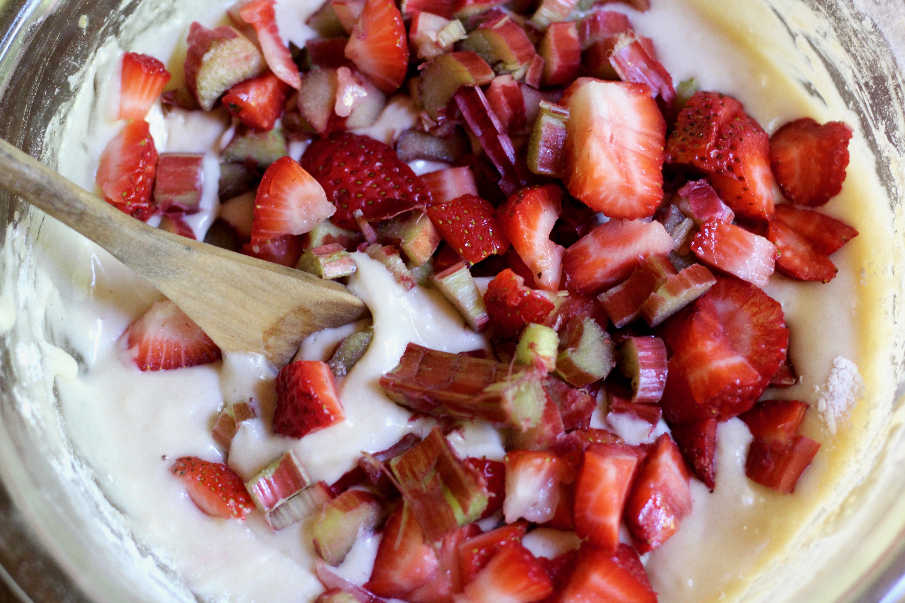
A grasp on the strawberry half at pixel (614, 148) requires a jaw opening of about 26 millimeters.
The distance between the lens and the chopped rhubarb piece at pixel (465, 389) is 202 millimeters.
Edge to edge, the chopped rhubarb piece at pixel (465, 389) spans 14 millimeters.
The estimated depth of the strawberry half at pixel (614, 148) from the camera is 220 millimeters.
The overall length of the chopped rhubarb piece at pixel (465, 389) works out to 38 millimeters.
